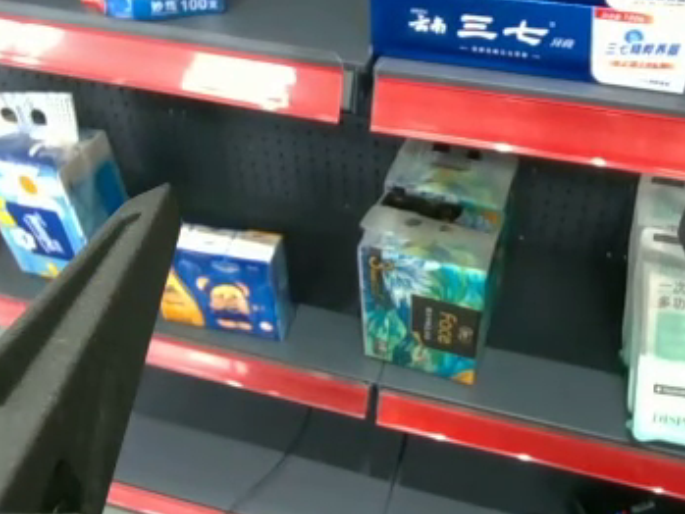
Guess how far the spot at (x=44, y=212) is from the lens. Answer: 78.1cm
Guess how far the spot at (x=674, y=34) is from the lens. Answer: 40.7cm
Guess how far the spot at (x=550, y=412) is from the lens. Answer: 70.5cm
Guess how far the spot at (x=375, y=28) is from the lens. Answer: 47.2cm
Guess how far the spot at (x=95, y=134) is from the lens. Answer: 78.7cm
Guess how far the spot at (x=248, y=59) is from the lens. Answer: 48.8cm
